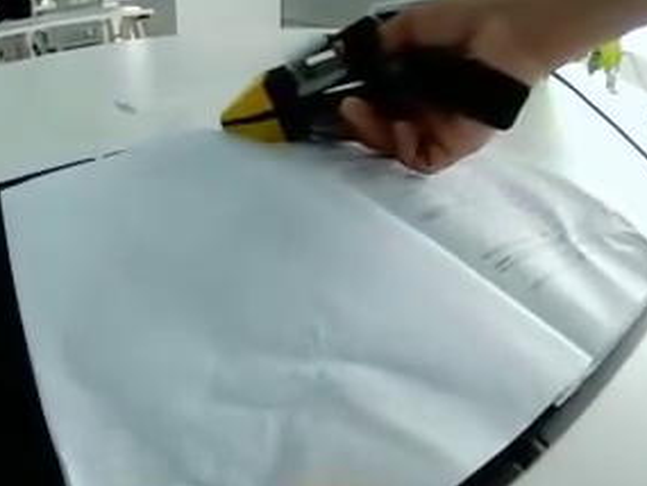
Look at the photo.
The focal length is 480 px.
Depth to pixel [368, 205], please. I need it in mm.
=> 260 millimeters
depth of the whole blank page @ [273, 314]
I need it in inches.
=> 7.2 inches
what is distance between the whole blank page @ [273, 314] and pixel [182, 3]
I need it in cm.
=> 281.1 centimeters
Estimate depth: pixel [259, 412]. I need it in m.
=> 0.143 meters
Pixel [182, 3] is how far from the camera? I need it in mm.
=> 2476 millimeters
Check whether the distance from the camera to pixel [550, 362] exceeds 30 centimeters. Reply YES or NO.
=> NO
